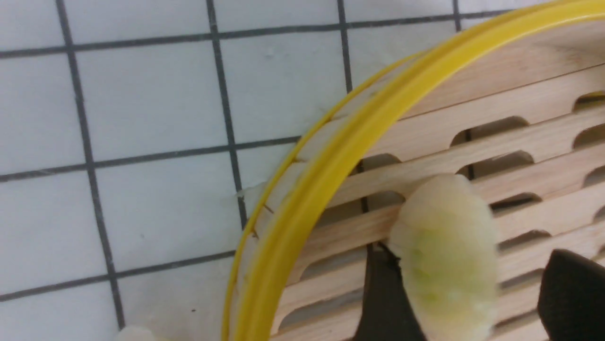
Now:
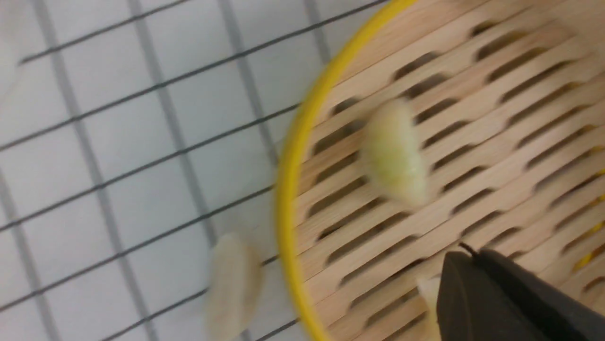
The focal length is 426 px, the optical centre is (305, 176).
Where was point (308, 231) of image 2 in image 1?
out of view
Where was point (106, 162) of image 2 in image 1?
out of view
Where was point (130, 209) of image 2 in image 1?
out of view
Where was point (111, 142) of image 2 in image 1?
out of view
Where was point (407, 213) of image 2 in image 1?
out of view
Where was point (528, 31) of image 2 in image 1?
out of view
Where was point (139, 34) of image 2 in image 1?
out of view
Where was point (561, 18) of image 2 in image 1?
out of view
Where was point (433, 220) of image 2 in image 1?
out of view
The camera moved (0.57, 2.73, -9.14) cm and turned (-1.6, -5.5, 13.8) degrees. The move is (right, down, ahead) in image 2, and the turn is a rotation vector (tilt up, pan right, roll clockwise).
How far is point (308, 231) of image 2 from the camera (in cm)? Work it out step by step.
Match in image 1: out of view, so can't triangulate
Depth by eye: about 22.0 cm
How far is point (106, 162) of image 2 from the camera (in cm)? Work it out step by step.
Match in image 1: out of view, so can't triangulate
Depth by eye: about 24.2 cm
